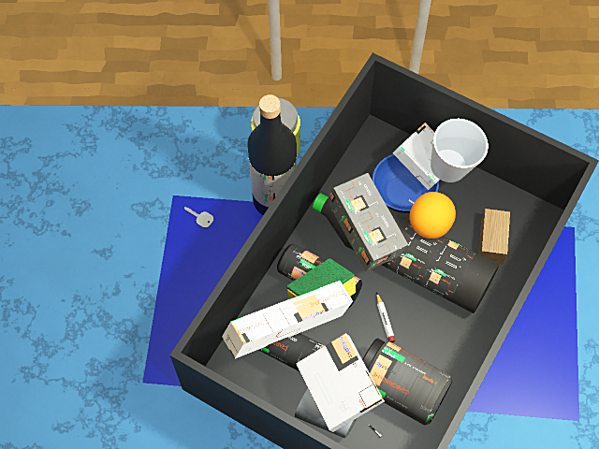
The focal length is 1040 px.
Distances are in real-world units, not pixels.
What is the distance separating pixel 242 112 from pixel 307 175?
25.9cm

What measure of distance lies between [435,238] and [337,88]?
1310 millimetres

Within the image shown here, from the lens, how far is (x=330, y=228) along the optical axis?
1.74m

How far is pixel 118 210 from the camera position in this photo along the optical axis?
176.4 centimetres

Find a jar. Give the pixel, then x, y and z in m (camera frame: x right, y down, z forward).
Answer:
[406, 381], at (0.159, 0.233, 1.542)

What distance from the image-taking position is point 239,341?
1.43 meters

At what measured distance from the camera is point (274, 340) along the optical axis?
58.15 inches

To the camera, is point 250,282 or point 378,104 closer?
point 250,282

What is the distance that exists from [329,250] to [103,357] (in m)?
0.41

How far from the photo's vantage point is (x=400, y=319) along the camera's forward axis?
5.490ft

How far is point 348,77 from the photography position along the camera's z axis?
2.90 meters

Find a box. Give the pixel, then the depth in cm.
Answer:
(418, 155), 171.0 cm

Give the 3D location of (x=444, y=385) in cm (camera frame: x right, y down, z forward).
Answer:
(21.4, 23.9, 153.9)

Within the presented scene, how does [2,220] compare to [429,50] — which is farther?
[429,50]

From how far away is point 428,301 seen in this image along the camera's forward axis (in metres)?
1.69

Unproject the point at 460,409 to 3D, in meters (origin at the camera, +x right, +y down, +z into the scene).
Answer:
(0.223, 0.256, 1.439)

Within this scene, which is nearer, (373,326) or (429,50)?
(373,326)

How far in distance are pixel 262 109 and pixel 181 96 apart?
1.42 meters

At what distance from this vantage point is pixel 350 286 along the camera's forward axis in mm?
1596
